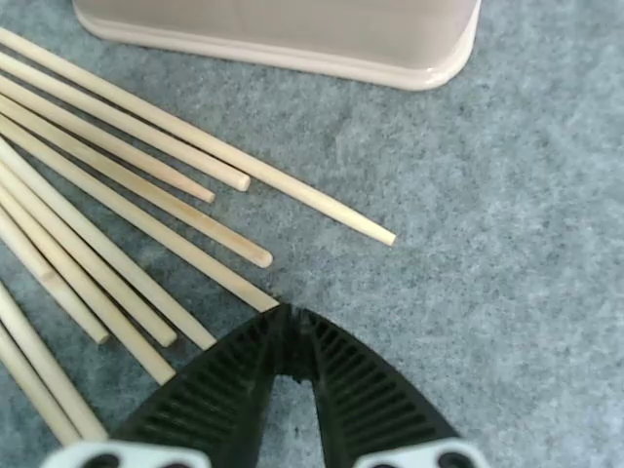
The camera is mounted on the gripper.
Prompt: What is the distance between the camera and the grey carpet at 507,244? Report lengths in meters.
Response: It's roughly 0.136 m from the lens.

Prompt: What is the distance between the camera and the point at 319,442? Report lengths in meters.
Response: It's roughly 0.130 m from the lens.

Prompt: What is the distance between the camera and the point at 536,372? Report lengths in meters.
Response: It's roughly 0.129 m from the lens.

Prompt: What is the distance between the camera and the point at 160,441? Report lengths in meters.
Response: It's roughly 0.078 m from the lens.

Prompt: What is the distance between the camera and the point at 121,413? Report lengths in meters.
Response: It's roughly 0.136 m from the lens.

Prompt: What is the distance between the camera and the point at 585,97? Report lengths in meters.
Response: It's roughly 0.141 m from the lens.

